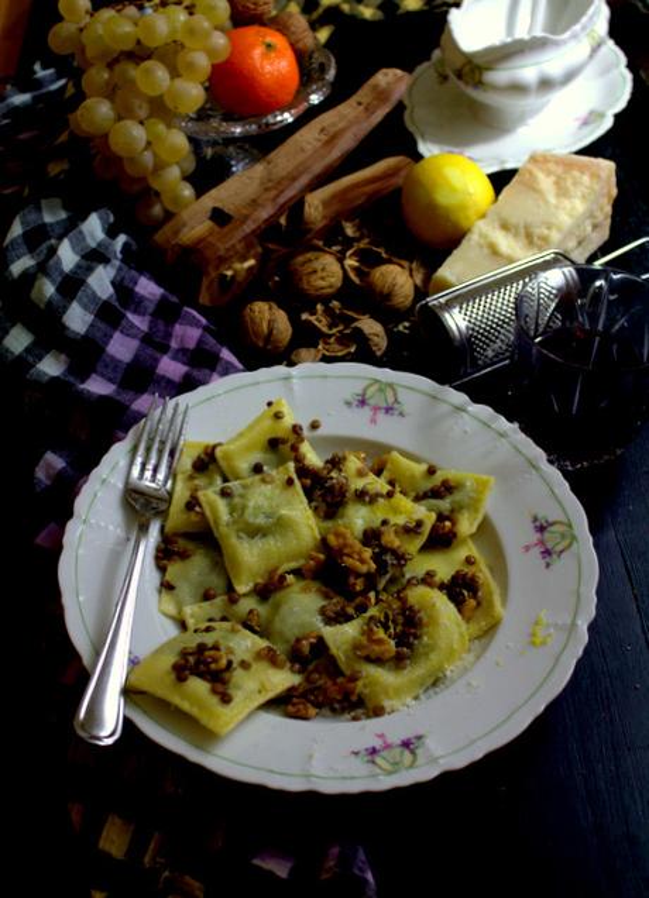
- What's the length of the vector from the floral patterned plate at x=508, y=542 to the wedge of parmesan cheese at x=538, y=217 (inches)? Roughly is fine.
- Approximately 10 in.
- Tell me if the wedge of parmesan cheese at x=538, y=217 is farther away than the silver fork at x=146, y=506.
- yes
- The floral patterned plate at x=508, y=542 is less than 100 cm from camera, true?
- yes
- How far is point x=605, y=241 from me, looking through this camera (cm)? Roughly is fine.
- I'd say 100 cm.
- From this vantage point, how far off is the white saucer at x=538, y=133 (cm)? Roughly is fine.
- It's roughly 108 cm from the lens.
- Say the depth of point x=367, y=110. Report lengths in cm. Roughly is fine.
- Depth: 103 cm.
